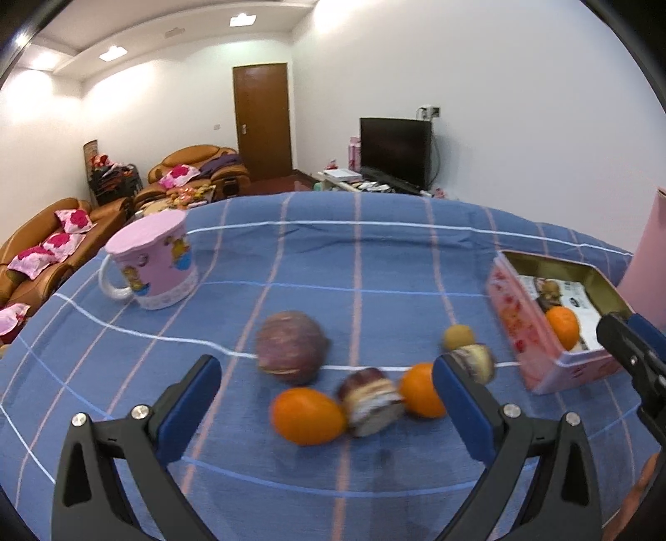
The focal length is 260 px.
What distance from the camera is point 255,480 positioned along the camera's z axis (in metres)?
0.11

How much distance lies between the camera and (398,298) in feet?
0.79

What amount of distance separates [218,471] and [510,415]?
0.491 ft

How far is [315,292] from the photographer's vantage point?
0.25m

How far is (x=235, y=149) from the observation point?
136.49 inches

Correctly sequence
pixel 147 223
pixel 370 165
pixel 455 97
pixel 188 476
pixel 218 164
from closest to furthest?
1. pixel 188 476
2. pixel 147 223
3. pixel 455 97
4. pixel 370 165
5. pixel 218 164

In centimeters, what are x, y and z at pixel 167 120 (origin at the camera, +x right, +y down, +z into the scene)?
(-241.4, -251.0, 271.3)

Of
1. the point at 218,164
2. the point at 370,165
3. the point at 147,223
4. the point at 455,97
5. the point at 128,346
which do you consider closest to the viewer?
the point at 128,346

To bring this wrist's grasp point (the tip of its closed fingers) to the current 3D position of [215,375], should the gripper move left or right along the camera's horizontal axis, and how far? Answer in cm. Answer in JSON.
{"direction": "left", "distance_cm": 4.7}

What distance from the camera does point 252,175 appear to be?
3.83 metres

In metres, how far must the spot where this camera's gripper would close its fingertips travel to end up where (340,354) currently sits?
0.06

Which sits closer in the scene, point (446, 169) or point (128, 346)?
point (128, 346)

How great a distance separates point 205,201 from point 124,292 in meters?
1.73

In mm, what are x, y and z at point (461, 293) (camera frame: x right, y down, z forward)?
(143, 9, 243)

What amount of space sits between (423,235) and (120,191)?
12.918 ft

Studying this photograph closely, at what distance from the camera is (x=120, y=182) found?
8.111ft

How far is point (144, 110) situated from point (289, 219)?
431.7 cm

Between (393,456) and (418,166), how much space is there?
5.199 ft

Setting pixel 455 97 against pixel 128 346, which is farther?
pixel 455 97

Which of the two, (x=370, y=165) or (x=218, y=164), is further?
(x=218, y=164)

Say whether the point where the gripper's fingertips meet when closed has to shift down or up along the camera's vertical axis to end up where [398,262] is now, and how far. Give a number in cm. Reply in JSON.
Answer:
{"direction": "up", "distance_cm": 6.0}

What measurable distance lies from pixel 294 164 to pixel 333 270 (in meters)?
4.31

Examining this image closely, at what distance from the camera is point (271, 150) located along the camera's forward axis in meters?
3.73

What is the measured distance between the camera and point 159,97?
2442 mm

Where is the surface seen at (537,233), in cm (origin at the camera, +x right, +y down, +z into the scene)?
(29.2, -7.1, 25.7)

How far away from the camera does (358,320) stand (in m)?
0.22

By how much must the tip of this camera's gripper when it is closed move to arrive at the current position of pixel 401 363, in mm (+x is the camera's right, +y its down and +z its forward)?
(57, 25, 49)
